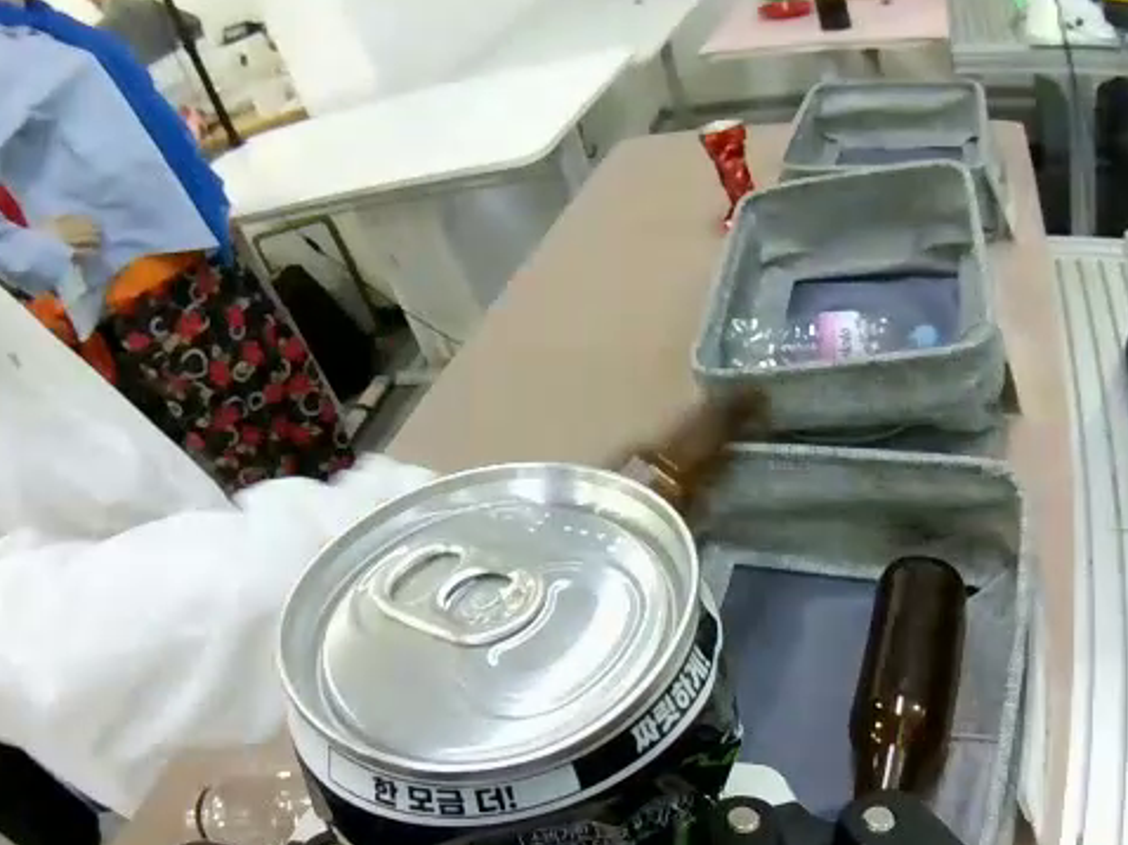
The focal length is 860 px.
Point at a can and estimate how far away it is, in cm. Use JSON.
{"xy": [515, 716], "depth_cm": 9.3}
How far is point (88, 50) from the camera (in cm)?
120.2
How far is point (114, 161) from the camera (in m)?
1.265
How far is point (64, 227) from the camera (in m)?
1.280
